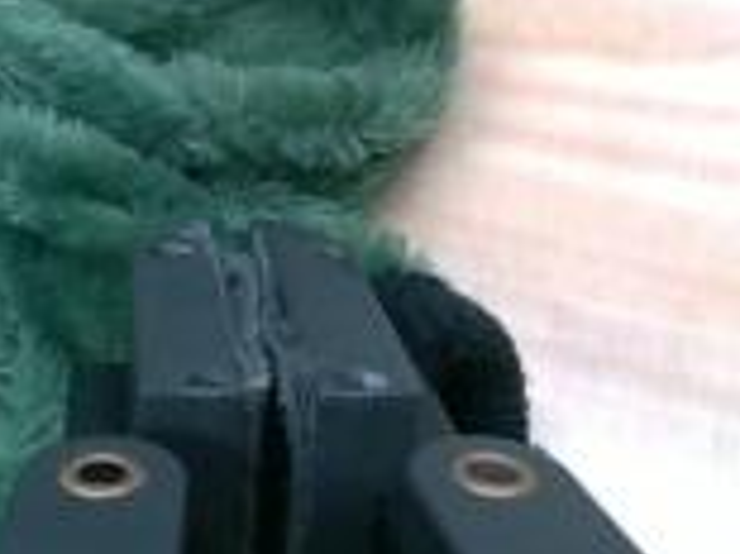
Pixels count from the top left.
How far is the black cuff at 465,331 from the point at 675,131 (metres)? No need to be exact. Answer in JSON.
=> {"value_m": 0.05}
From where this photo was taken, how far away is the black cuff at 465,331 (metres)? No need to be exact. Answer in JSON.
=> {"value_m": 0.09}
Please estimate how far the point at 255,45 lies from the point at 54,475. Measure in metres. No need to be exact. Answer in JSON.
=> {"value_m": 0.07}
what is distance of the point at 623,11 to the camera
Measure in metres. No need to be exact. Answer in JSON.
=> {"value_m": 0.13}
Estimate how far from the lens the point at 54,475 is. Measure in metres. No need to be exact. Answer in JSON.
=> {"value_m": 0.07}
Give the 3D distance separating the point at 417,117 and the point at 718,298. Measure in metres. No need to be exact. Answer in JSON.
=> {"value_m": 0.04}
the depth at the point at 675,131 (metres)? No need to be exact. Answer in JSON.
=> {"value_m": 0.13}
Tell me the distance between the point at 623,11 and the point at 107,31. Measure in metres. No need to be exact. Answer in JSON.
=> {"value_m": 0.06}
